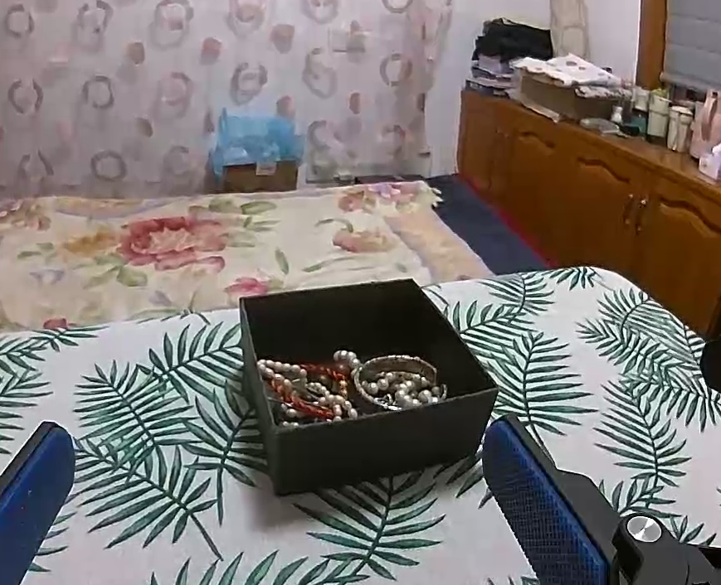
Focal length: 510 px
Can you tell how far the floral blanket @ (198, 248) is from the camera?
The camera is 115 cm from the floral blanket @ (198, 248).
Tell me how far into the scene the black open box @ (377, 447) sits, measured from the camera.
Somewhere near 26 cm.
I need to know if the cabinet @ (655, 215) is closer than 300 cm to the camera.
yes
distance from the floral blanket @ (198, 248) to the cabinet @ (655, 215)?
About 131 cm.
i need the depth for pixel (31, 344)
35 cm, roughly.
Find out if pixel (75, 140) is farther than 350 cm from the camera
no
